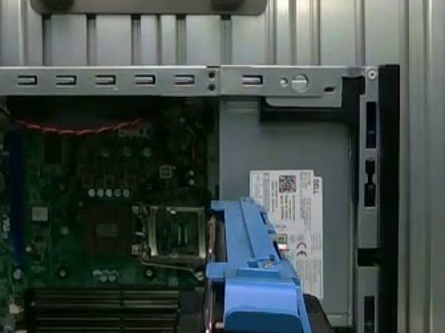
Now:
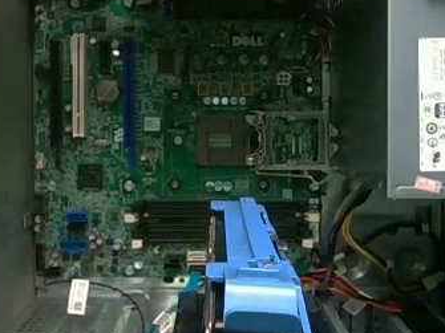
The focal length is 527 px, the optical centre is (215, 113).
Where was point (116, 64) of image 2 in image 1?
[3, 155]
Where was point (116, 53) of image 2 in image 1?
[1, 147]
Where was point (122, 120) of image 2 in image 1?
[10, 210]
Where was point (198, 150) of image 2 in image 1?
[85, 240]
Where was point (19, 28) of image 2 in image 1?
out of view
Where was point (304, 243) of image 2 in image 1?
out of view
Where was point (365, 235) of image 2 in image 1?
hidden
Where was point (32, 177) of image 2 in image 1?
out of view
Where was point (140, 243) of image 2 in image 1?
out of view
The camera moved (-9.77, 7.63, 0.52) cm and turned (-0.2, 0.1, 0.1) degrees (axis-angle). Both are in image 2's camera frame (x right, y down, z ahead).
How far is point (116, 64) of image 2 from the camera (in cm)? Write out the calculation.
Same point in image 1: (3, 155)
Lens distortion: small
Without the rotation = (3, 155) rotated by (0.2, -0.1, -0.1) degrees = (2, 154)
Parallax in x = 2 - 116 = -114 px
Pixels from centre = 2 - 215 = -213 px
Depth = (focal length * move right - pixels from centre * move ahead) / parallax = (527 * (-9.77) - (-213) * 0.52) / (-114) = (-5148.79 - (-110.76)) / (-114) = -5038.03 / (-114) = 44.2 cm
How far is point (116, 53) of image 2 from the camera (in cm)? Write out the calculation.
Same point in image 1: (1, 147)
Lens distortion: small
Without the rotation = (1, 147) rotated by (0.2, -0.1, -0.1) degrees = (0, 146)
Parallax in x = 0 - 116 = -116 px
Pixels from centre = 0 - 215 = -215 px
Depth = (focal length * move right - pixels from centre * move ahead) / parallax = (527 * (-9.77) - (-215) * 0.52) / (-116) = (-5148.79 - (-111.8)) / (-116) = -5036.99 / (-116) = 43.4 cm
